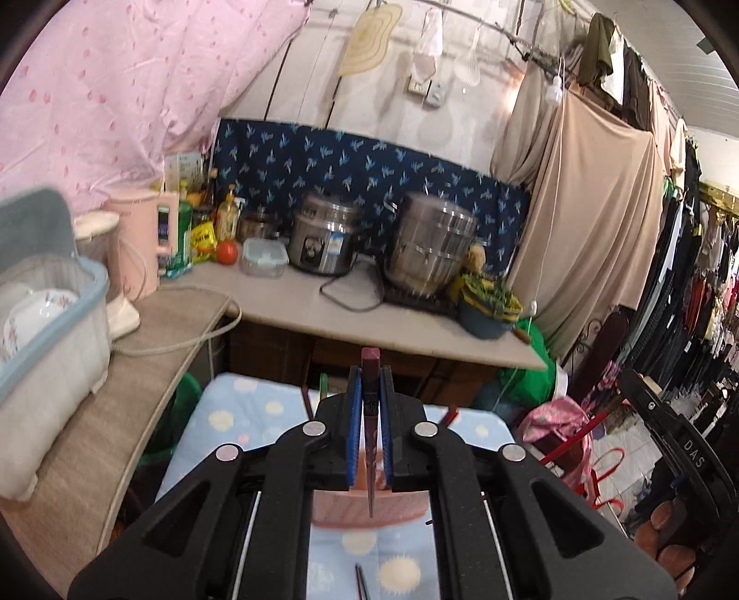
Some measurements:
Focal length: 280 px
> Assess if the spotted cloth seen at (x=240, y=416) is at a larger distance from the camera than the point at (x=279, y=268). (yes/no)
no
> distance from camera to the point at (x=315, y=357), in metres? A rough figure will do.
0.88 m
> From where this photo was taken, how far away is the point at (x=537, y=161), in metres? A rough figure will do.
1.04 m
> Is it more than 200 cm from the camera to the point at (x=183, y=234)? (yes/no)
no
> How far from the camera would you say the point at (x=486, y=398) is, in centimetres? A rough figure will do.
113 cm
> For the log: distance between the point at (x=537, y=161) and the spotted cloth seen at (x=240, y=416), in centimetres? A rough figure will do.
145 cm
